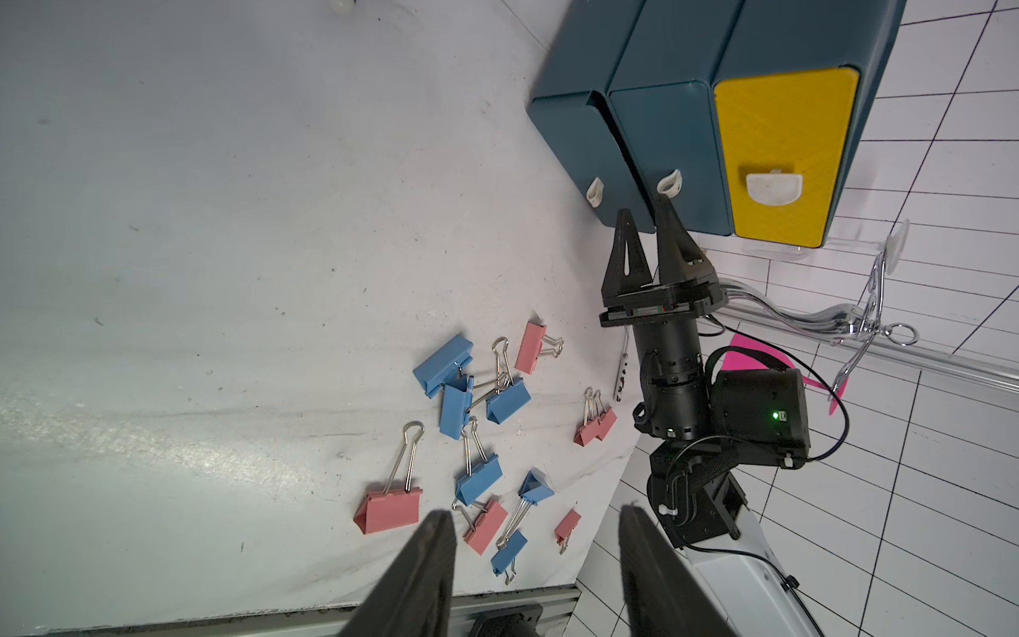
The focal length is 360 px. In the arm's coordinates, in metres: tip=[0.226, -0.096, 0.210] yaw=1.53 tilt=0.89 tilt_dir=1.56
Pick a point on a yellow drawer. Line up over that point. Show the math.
Yellow drawer: pixel (783, 115)
Going straight down, the gripper lands at: (264, 318)
Error right in the picture ≈ 0.221 m
Error up in the picture ≈ 0.097 m
Picture right, in the arm's axes = (cos(yaw), sin(yaw)) = (cos(1.53), sin(1.53)) = (0.041, 0.999)
Picture up, in the arm's axes = (-sin(yaw), cos(yaw)) = (-0.999, 0.041)
Move = error right × picture right + error up × picture up = 0.221 × (0.041, 0.999) + 0.097 × (-0.999, 0.041) = (-0.088, 0.225) m
Target = tip + move = (0.226, -0.096) + (-0.088, 0.225) = (0.138, 0.129) m
Distance to move = √((-0.088)² + 0.225²) = 0.242 m
Lined up to begin with (within 0.02 m)? 0.242 ≥ 0.02, so no
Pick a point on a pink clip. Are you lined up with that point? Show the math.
Pink clip: pixel (490, 521)
Going straight down, the gripper lands at: (264, 318)
Error right in the picture ≈ 0.141 m
Error up in the picture ≈ -0.287 m
Picture right, in the arm's axes = (cos(yaw), sin(yaw)) = (cos(1.53), sin(1.53)) = (0.041, 0.999)
Picture up, in the arm's axes = (-sin(yaw), cos(yaw)) = (-0.999, 0.041)
Move = error right × picture right + error up × picture up = 0.141 × (0.041, 0.999) + (-0.287) × (-0.999, 0.041) = (0.292, 0.129) m
Target = tip + move = (0.226, -0.096) + (0.292, 0.129) = (0.518, 0.033) m
Distance to move = √(0.292² + 0.129²) = 0.319 m
Lined up (within 0.02 m)? 0.319 ≥ 0.02, so no
